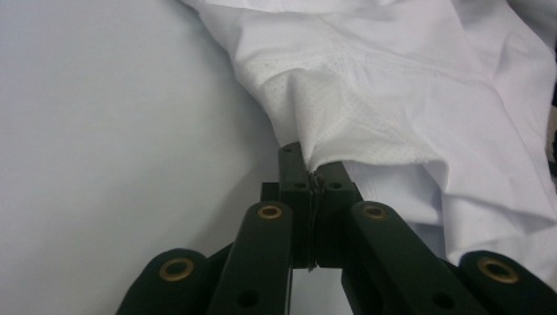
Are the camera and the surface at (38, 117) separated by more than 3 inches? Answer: yep
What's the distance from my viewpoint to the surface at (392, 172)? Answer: 5.3 inches
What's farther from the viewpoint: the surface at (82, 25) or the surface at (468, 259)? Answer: the surface at (82, 25)
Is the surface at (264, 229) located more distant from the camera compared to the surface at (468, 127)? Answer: nope
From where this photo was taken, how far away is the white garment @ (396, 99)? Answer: 6.3 inches
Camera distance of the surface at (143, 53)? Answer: 6.3 inches
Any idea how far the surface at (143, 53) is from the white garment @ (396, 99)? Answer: 5.7 inches
